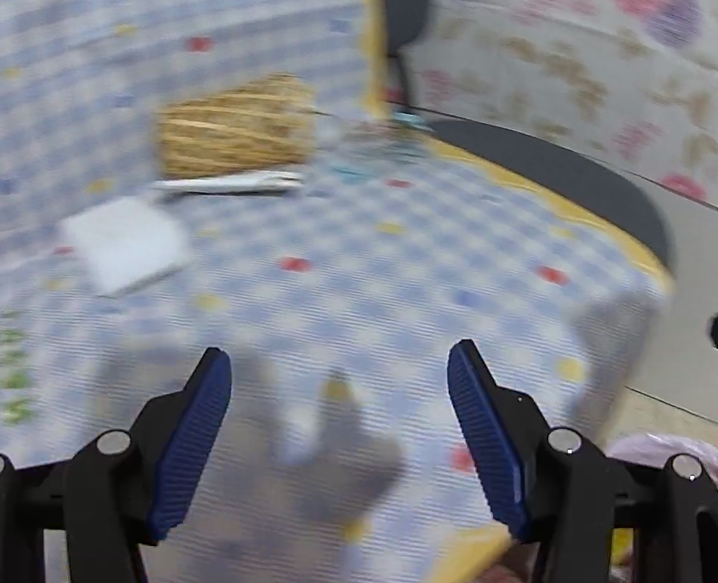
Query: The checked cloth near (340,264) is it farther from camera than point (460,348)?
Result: Yes.
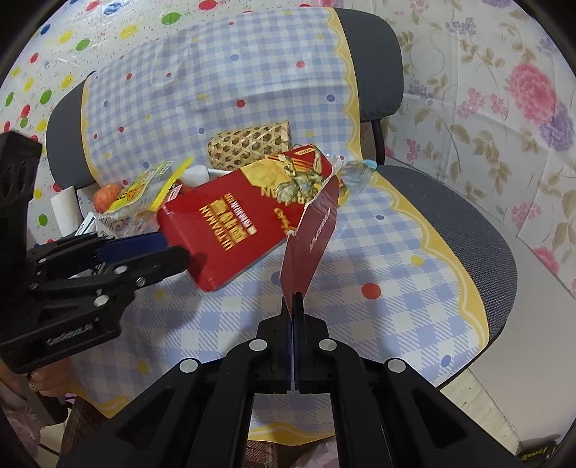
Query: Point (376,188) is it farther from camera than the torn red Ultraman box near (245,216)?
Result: Yes.
